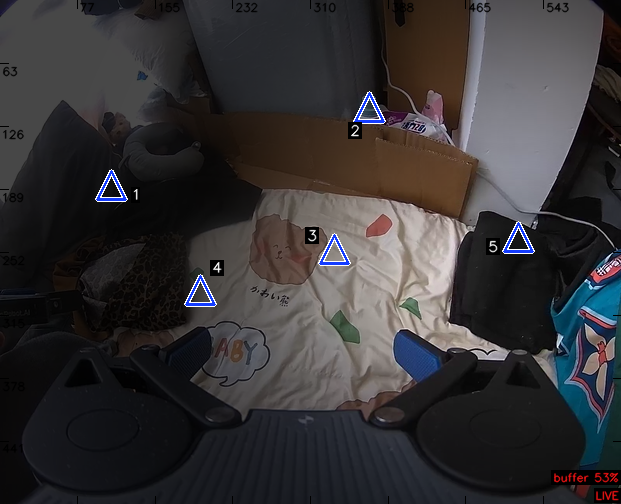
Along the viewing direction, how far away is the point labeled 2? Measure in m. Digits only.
0.693
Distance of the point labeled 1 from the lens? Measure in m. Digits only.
0.747
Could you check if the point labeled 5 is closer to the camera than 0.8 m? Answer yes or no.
yes
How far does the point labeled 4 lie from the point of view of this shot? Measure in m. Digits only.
0.693
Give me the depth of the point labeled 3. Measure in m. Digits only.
0.692
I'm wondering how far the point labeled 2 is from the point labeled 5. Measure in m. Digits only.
0.515
